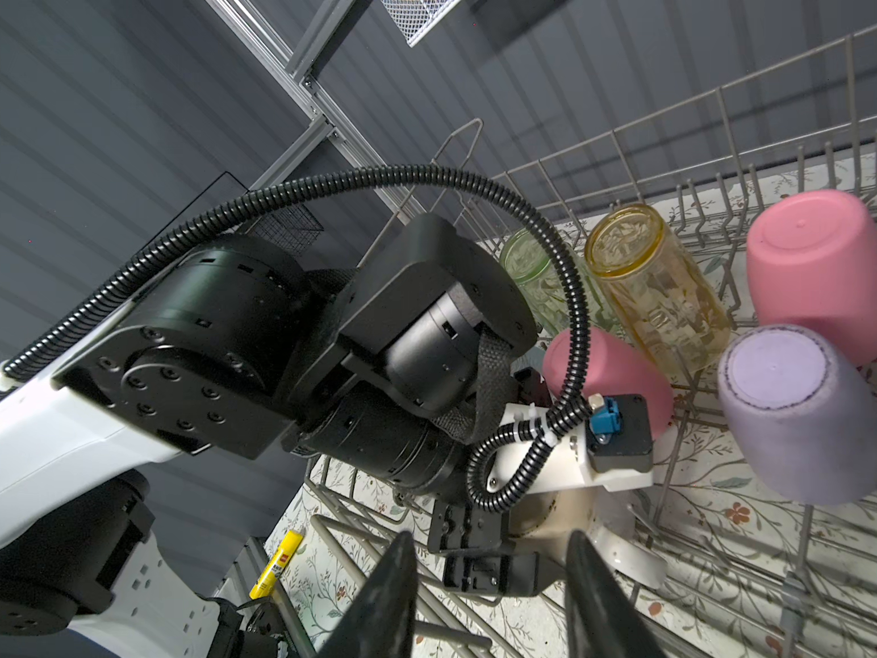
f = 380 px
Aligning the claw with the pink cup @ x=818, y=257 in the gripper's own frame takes 0.193 m right and 0.024 m up.
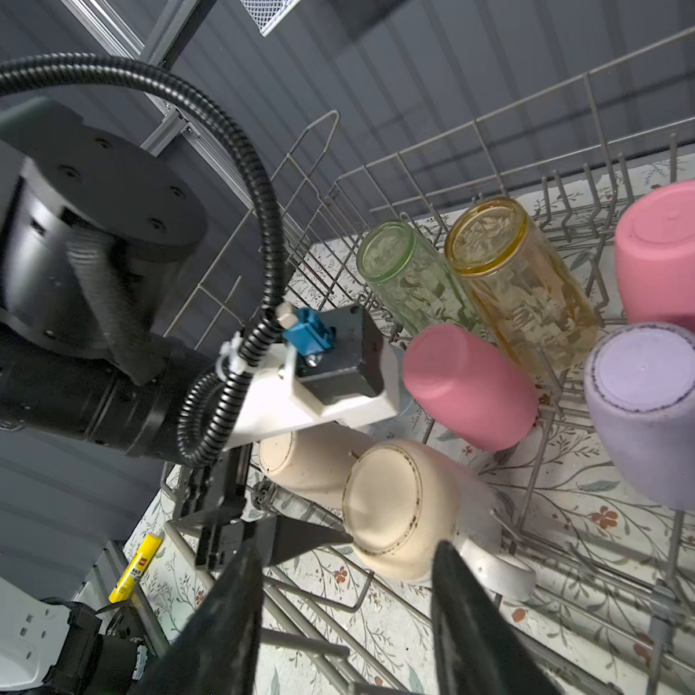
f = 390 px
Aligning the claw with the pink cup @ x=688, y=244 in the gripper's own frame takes 0.191 m right and 0.034 m up.
